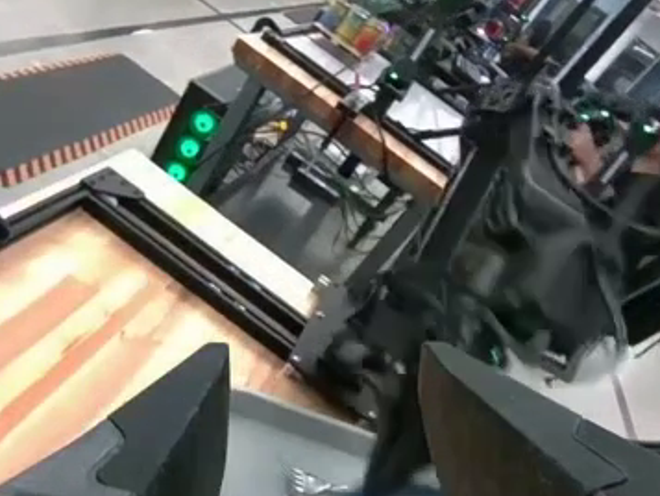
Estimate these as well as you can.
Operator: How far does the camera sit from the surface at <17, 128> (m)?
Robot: 2.26
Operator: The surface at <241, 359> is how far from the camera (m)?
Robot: 0.66
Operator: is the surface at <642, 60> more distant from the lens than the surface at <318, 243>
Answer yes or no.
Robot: yes
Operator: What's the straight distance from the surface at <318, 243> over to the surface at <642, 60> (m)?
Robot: 3.72
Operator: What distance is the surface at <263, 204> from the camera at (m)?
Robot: 2.75
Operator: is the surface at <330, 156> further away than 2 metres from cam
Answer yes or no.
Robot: yes
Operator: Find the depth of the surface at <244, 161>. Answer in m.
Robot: 2.83
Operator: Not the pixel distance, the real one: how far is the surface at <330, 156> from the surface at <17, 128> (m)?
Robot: 1.46
